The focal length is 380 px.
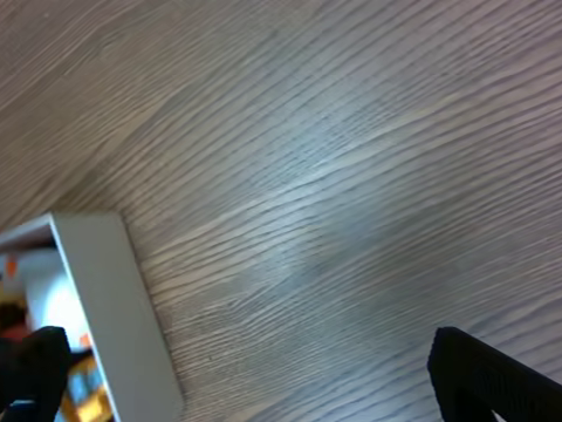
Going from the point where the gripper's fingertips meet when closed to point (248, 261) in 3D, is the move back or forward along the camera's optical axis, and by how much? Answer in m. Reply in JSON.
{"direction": "forward", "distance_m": 0.240}

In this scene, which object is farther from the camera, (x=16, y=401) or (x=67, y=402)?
(x=67, y=402)

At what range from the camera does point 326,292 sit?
0.324 m

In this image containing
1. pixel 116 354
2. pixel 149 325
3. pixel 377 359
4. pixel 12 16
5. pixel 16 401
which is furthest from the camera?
pixel 12 16

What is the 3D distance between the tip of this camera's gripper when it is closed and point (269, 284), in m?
0.239

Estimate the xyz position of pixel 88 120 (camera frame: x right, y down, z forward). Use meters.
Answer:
(-0.191, -0.090, 0.359)

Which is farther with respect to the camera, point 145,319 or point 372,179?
point 145,319

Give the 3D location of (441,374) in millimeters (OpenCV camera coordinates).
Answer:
(37, 38, 93)

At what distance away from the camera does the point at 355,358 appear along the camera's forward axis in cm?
32.1

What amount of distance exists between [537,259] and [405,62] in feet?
0.585

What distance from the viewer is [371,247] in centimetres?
31.7

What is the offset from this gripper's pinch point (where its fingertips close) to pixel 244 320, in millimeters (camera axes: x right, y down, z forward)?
(-24, 63, 242)

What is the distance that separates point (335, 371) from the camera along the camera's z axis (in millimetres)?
325

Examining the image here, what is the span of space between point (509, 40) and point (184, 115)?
0.869ft

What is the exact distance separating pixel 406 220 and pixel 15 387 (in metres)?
0.287

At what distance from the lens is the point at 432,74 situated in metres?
0.307

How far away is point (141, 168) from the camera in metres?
0.350

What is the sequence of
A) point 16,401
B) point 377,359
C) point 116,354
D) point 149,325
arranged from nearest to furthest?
1. point 16,401
2. point 116,354
3. point 377,359
4. point 149,325

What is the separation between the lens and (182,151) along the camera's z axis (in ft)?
1.125

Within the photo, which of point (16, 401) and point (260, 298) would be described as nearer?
point (16, 401)

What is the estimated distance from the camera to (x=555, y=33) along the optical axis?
293mm

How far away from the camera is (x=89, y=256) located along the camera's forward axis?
301mm

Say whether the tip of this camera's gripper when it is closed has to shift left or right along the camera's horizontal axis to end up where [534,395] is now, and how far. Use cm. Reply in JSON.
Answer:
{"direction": "right", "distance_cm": 5.0}

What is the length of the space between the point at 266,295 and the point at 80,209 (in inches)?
8.07

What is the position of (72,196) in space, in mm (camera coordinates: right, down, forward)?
(-211, -15, 364)

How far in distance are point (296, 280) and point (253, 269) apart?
3.9 cm

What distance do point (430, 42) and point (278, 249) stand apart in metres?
0.204
